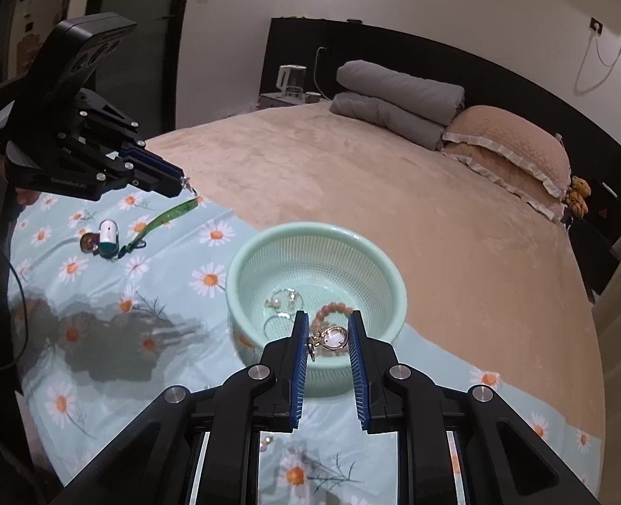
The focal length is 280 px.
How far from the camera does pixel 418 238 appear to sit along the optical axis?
541 millimetres

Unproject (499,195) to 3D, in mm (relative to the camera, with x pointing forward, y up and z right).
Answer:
(911, 233, 765)

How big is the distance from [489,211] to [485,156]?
0.48 m

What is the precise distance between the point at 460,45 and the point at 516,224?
1.19m

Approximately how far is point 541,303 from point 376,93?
3.813 feet

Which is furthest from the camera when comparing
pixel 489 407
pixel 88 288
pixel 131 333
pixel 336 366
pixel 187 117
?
pixel 187 117

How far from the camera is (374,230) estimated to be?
0.53 meters

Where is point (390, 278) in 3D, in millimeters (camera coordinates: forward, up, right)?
(337, -33, 100)

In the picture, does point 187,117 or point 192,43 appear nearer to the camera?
point 192,43

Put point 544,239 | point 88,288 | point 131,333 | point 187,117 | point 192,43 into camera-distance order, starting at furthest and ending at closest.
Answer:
point 187,117 → point 192,43 → point 544,239 → point 88,288 → point 131,333

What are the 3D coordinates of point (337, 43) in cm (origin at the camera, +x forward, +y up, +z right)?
(150.9, 144.8, 16.6)

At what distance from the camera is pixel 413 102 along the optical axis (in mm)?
1083

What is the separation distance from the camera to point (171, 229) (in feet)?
1.46

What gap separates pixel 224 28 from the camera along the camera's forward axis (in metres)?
1.47

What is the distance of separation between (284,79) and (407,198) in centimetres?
141.0

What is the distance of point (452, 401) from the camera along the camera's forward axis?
0.216 ft

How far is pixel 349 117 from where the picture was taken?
4.199 ft

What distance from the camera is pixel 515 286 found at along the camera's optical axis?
48.1 centimetres

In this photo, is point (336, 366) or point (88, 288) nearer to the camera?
point (336, 366)

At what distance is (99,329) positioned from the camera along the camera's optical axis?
0.28 meters

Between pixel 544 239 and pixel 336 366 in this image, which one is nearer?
pixel 336 366

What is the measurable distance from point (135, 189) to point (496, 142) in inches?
52.88

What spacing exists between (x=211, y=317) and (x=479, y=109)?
1.44 meters
